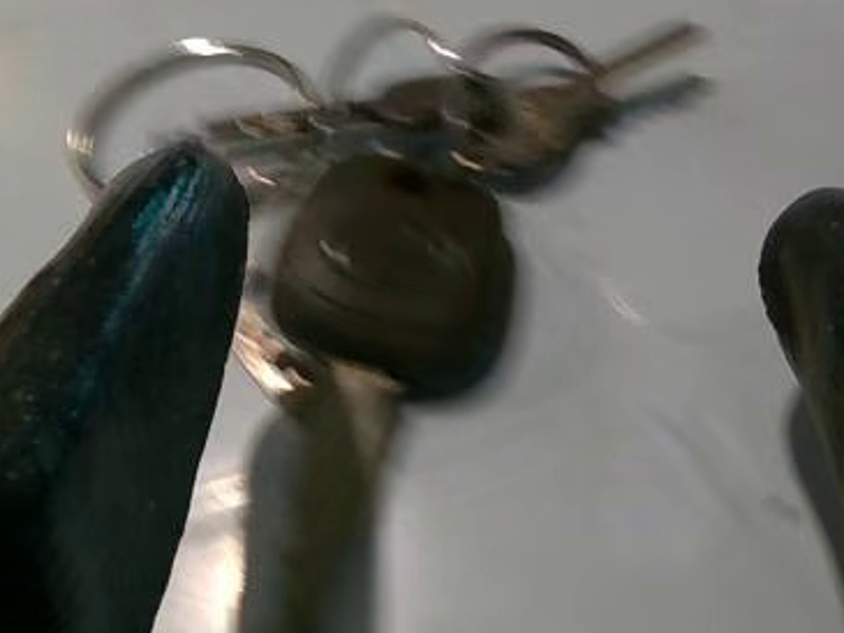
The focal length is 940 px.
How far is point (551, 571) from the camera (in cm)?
10.7
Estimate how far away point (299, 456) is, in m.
0.116
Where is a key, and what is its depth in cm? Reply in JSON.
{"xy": [396, 273], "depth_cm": 13.1}
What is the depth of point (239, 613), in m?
0.104
